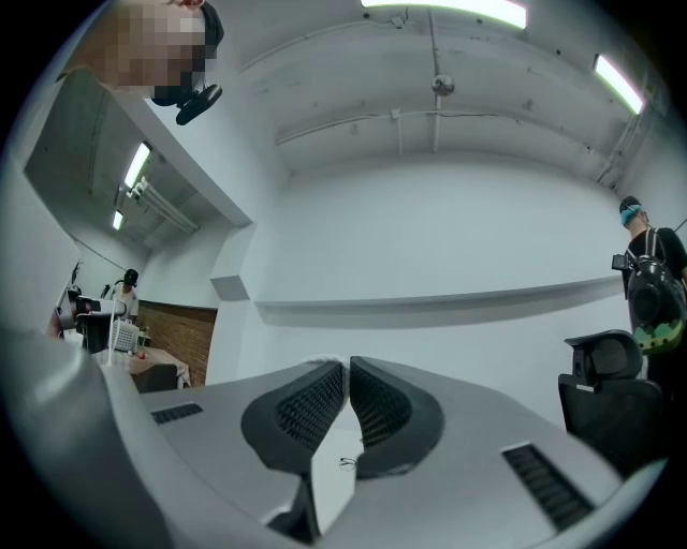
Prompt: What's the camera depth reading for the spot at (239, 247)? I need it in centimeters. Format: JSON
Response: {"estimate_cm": 120.4}

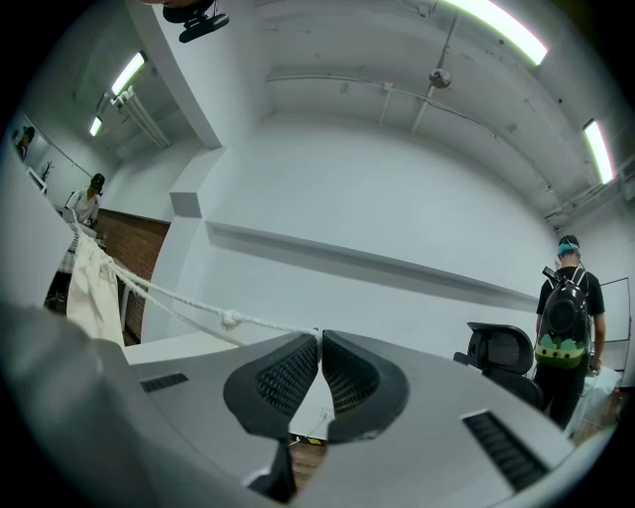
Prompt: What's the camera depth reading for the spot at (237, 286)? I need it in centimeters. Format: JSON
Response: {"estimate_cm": 104.7}

